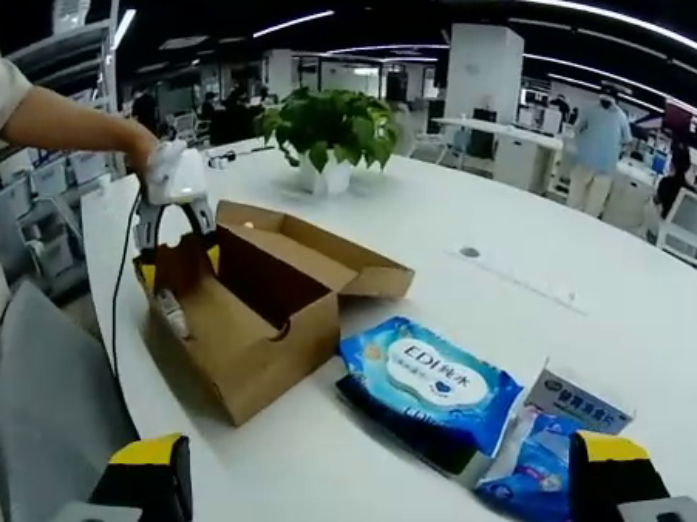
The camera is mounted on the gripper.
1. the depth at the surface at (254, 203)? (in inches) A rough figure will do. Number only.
33
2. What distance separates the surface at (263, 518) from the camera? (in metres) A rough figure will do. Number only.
0.20
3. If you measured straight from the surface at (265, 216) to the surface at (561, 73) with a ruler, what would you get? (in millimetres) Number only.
6946
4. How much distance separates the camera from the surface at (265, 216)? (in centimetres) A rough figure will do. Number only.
59
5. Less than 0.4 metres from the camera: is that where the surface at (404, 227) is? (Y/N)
N
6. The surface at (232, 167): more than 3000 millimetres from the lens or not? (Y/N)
N
